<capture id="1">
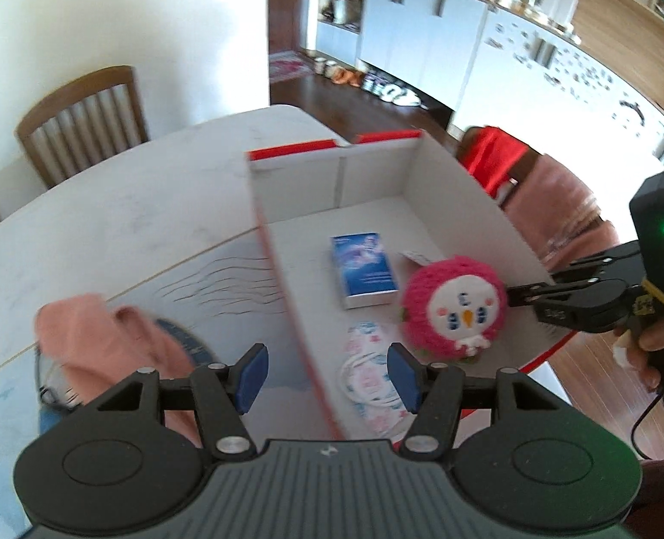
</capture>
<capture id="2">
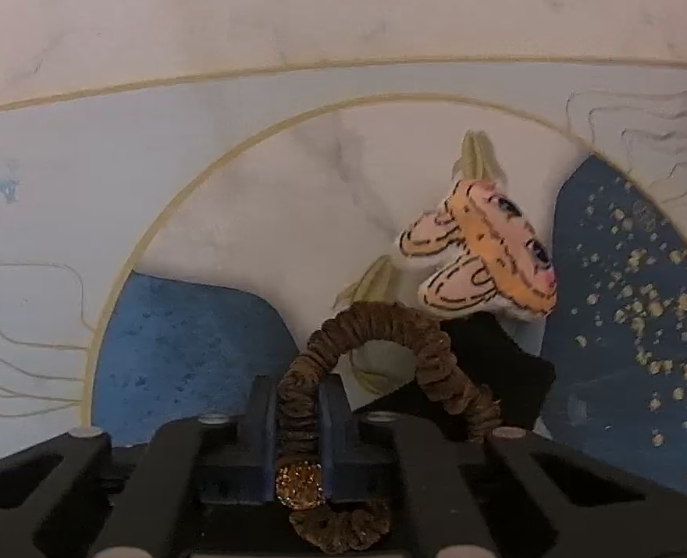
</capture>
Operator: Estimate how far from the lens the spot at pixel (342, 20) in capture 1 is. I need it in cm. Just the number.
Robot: 218.8
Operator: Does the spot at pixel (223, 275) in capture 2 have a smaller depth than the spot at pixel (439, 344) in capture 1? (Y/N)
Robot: Y
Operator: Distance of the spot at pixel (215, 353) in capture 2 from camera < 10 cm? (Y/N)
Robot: N
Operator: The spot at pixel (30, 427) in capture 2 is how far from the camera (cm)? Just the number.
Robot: 16.6
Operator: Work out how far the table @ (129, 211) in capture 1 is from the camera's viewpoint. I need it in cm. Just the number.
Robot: 38.4
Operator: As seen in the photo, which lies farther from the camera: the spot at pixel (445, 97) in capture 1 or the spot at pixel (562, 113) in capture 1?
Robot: spot at pixel (445, 97) in capture 1
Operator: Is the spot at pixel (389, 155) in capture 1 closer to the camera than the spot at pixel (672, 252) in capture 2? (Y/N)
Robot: N
